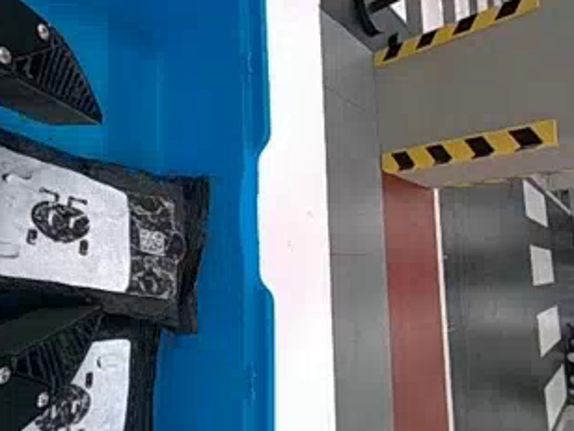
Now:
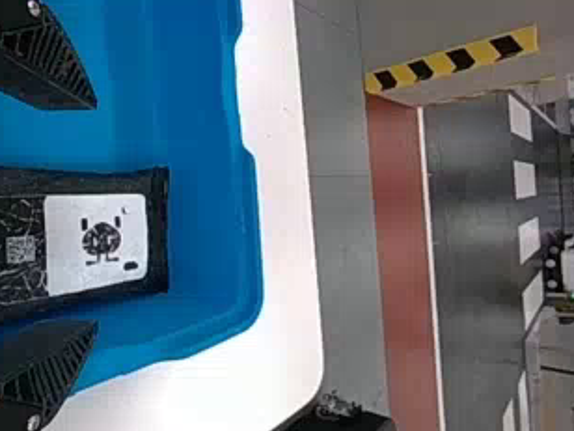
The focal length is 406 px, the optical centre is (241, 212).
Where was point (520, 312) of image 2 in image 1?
[543, 411]
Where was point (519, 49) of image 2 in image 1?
[538, 141]
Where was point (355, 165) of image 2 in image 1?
[369, 243]
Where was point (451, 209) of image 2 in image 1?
[468, 294]
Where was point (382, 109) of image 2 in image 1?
[399, 188]
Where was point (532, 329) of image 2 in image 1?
[556, 430]
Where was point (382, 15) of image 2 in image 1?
[401, 100]
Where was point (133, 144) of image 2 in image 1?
hidden
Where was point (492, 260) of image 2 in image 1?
[511, 350]
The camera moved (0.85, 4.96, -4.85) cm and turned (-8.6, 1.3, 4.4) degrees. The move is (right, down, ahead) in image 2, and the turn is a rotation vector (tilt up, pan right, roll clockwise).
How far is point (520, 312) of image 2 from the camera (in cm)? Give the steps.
Match in image 1: (543, 411)
Lens distortion: small
Without the rotation = (543, 411) rotated by (8.6, -1.3, -4.4) degrees = (524, 316)
Disparity in x = 524 − 520 = 4 px, too small to triangulate
Estimated depth ≈ 541.7 cm
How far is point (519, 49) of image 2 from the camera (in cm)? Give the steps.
Match in image 1: (538, 141)
Lens distortion: small
Without the rotation = (538, 141) rotated by (8.6, -1.3, -4.4) degrees = (528, 55)
Disparity in x = 528 − 519 = 9 px, too small to triangulate
Estimated depth ≈ 178.3 cm
